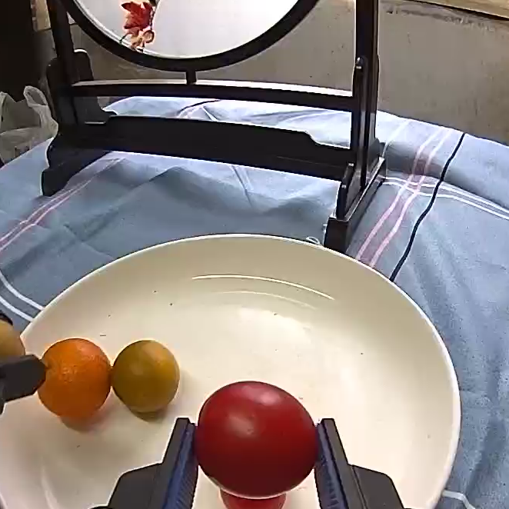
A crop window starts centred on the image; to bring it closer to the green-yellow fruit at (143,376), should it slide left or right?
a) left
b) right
a
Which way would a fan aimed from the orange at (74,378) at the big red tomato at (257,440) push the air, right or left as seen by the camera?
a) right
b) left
a
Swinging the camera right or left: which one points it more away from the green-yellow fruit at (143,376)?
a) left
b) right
b
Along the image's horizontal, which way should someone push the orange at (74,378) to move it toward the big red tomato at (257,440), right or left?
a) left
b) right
b
